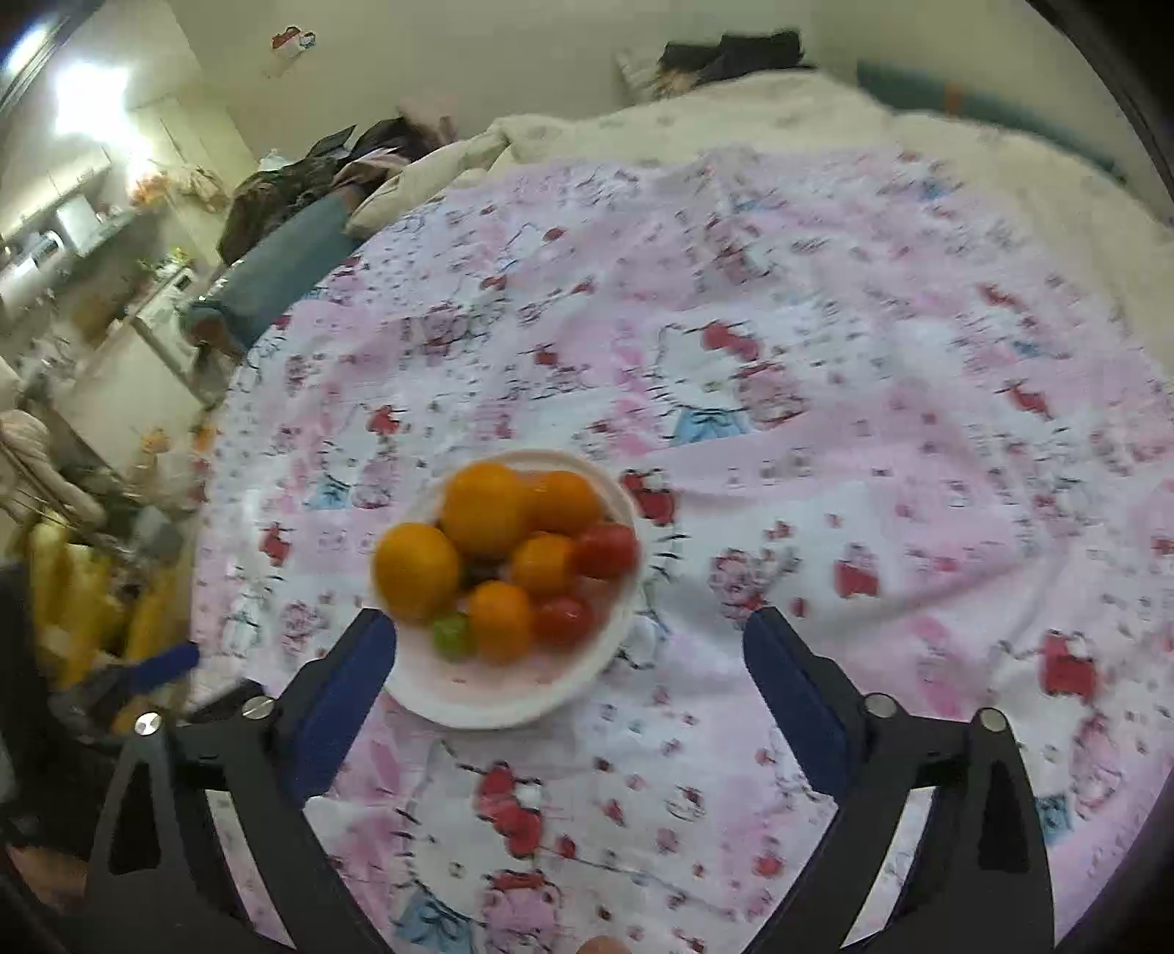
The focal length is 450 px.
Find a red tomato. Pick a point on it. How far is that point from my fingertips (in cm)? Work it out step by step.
Where the fingertips would meet: at (573, 613), depth ≈ 12.9 cm
Red tomato: at (605, 551), depth ≈ 24.1 cm
Ahead = object depth − fingertip depth = 24.1 − 12.9 = 11.2 cm
Right of the fingertips ≈ 1.8 cm
Down from the fingertips ≈ -0.3 cm
Distance = √(ahead² + right² + down²) = √(11.2² + 1.8² + (-0.3)²) = 11.3 cm
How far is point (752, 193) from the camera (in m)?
0.46
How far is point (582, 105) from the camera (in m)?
1.07
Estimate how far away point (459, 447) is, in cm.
36.1
